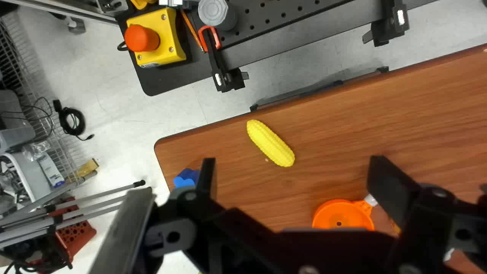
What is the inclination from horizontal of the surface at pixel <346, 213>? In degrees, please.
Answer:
7
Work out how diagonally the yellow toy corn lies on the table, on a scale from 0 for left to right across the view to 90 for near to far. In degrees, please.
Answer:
43
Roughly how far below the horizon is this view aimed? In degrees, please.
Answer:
71
